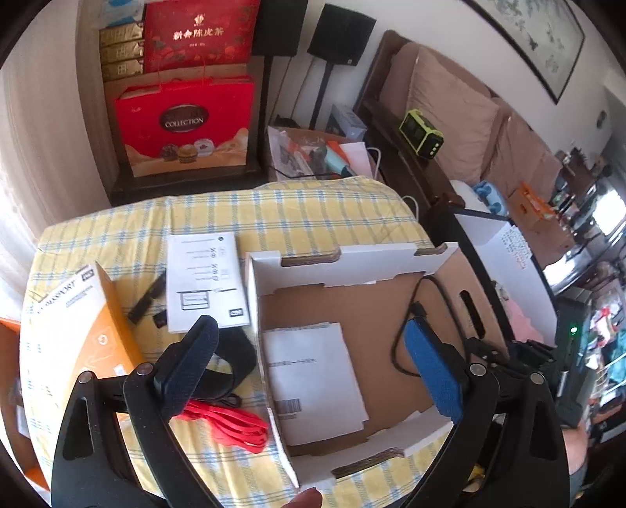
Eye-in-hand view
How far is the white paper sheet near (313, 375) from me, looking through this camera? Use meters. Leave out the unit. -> 0.188
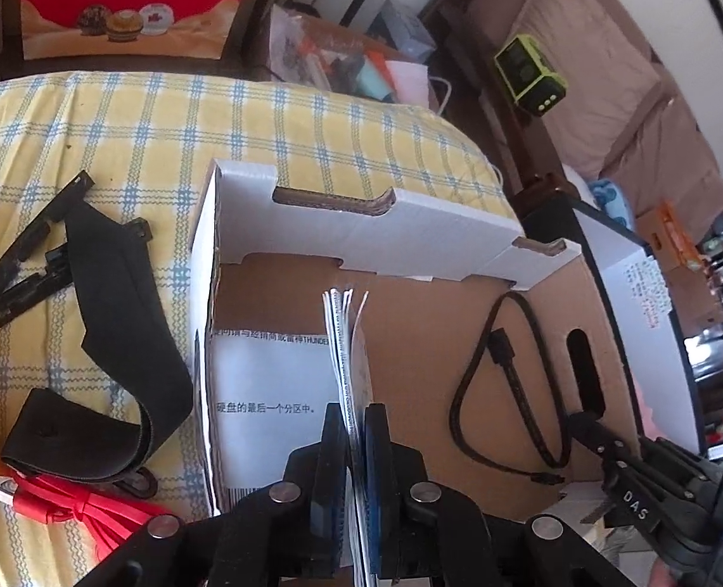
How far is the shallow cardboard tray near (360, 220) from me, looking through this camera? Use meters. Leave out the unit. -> 0.175
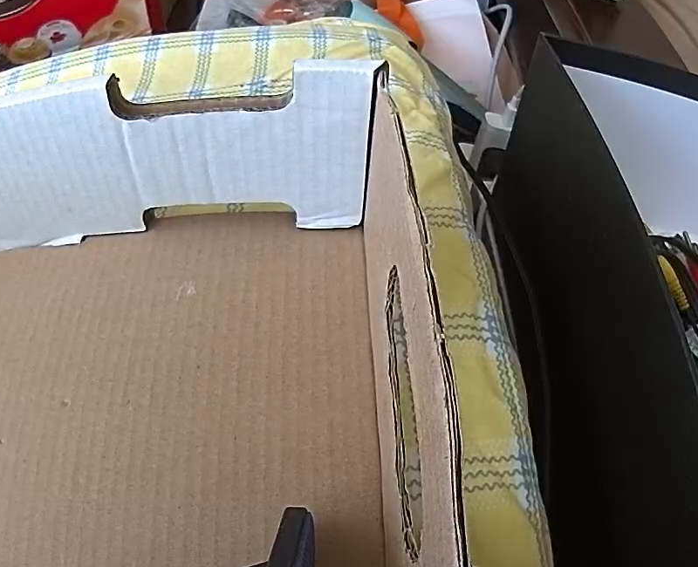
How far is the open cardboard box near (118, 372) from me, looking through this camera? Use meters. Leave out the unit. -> 0.148
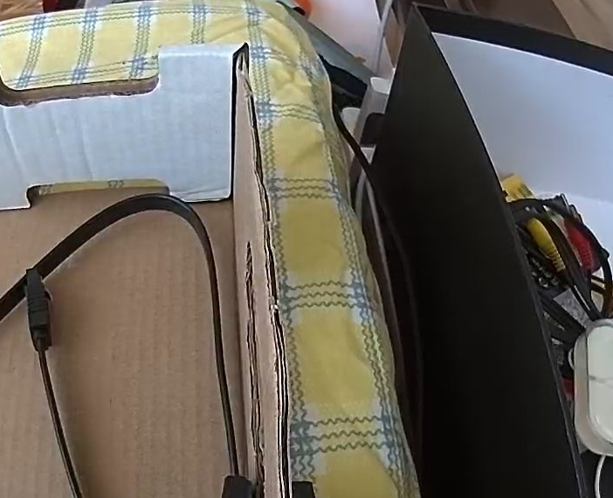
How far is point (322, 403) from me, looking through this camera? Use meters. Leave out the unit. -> 0.153
